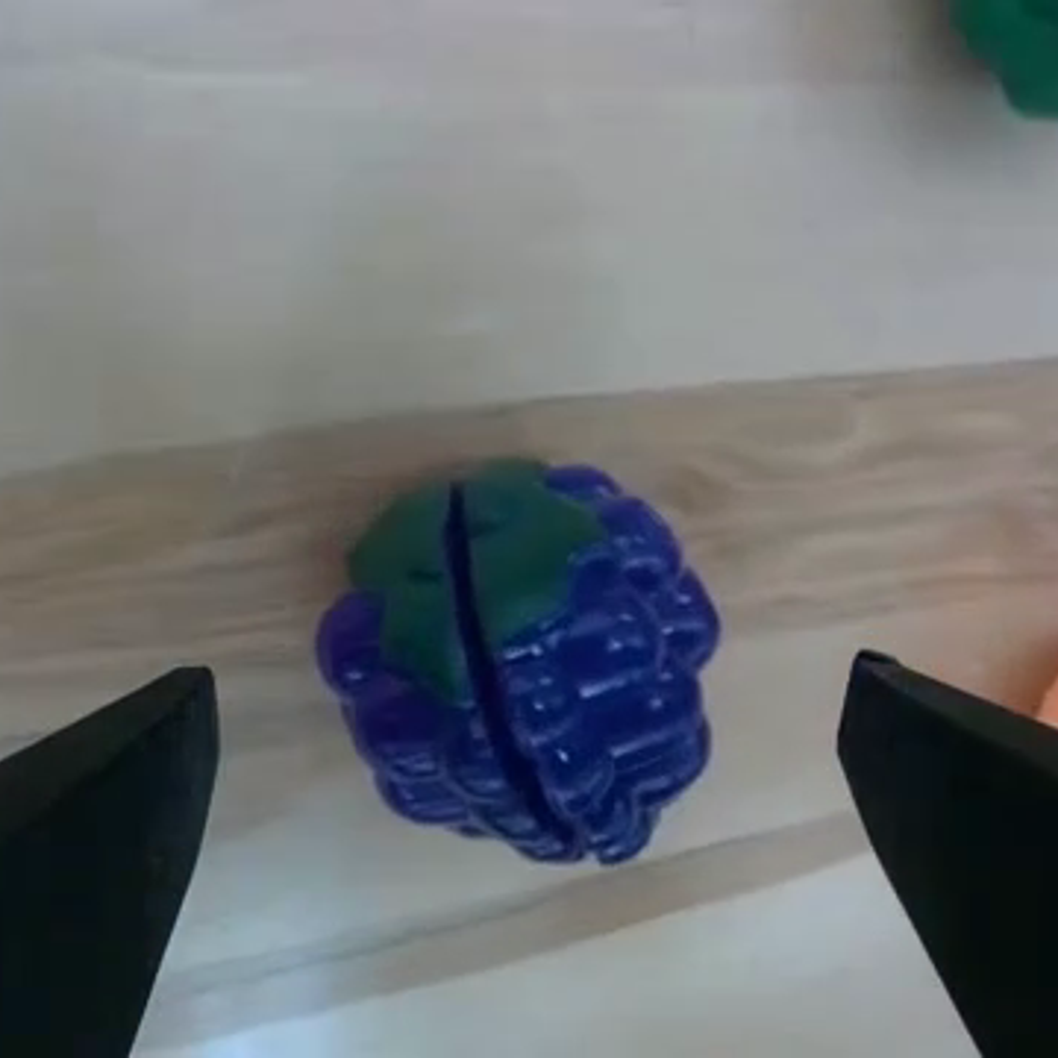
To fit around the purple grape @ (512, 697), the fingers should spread 5 centimetres.
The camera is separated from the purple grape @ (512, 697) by 10 centimetres.
